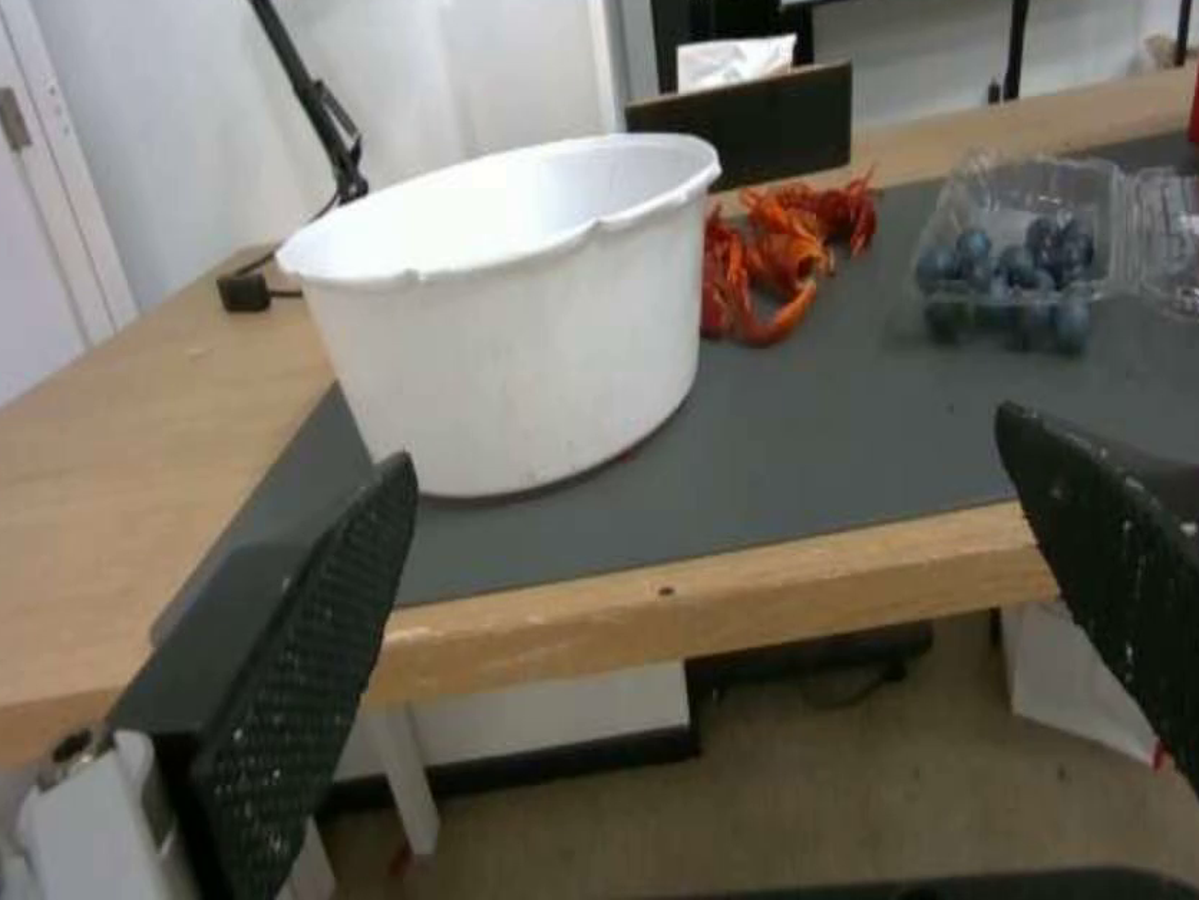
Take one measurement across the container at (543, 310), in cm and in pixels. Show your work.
Physical span: about 17.7 cm
Edges: (338, 379), (700, 258)
Apparent span = sqrt((700 - 338)^2 + (379 - 258)^2) = 382 px
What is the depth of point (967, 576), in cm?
25.6
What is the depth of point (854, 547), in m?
0.266
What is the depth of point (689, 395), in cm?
38.0
